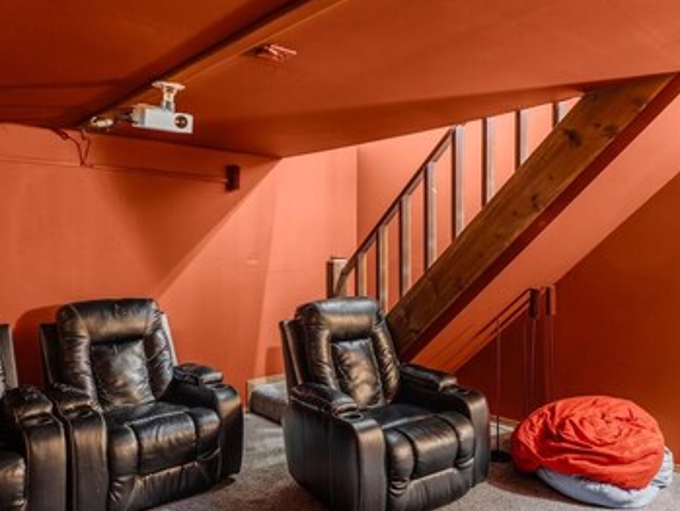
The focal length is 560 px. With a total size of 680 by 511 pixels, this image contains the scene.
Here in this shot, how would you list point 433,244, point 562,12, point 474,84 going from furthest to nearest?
point 433,244 > point 474,84 > point 562,12

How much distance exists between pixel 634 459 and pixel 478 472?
0.83 m

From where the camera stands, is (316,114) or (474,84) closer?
(474,84)

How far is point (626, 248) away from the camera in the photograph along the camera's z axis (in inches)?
141

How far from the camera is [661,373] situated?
3407mm

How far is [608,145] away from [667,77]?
0.39 meters

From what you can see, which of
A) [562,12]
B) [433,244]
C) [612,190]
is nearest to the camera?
[562,12]

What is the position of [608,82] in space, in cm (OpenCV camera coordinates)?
(127, -81, 259)

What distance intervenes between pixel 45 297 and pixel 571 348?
3543 millimetres

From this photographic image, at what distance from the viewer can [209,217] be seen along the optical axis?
444 centimetres

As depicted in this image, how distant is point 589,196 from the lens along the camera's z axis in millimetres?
2973

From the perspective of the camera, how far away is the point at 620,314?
11.8 feet

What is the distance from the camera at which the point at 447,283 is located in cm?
358

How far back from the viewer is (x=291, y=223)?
494 centimetres

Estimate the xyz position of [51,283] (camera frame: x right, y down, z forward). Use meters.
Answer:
(-1.85, 0.19, 3.76)

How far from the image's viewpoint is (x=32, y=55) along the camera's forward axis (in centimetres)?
237

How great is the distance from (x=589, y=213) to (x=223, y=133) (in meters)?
2.38

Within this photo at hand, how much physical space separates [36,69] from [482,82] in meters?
1.96

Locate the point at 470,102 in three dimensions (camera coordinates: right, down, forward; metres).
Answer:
(0.67, -0.78, 2.85)

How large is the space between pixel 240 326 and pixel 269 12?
3117 mm

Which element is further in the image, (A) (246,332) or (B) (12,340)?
(A) (246,332)

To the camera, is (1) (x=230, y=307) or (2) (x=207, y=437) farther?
(1) (x=230, y=307)

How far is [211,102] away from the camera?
9.86 ft
